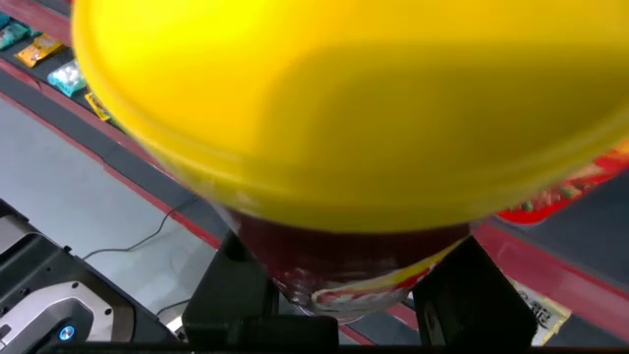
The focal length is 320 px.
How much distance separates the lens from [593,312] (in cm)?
26.9

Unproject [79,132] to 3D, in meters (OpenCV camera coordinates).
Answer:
(-1.041, -0.205, 1.435)

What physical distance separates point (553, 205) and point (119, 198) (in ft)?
4.889

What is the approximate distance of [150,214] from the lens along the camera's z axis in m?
1.309

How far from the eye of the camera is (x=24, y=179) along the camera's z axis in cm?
142.6

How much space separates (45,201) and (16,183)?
0.613 ft

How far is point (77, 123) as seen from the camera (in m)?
1.459

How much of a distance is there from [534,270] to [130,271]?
1.326 m

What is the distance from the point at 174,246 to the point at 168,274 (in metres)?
0.106

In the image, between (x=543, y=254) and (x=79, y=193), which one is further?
(x=79, y=193)

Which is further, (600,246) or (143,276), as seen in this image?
(143,276)

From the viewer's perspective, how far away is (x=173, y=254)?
1240 mm

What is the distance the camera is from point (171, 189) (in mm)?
1251

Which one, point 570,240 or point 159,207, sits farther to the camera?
point 159,207

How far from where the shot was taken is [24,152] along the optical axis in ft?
4.875

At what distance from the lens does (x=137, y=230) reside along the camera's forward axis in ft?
4.229

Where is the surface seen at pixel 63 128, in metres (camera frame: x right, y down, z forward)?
(-1.123, -0.225, 1.450)

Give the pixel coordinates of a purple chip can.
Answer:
(344, 266)
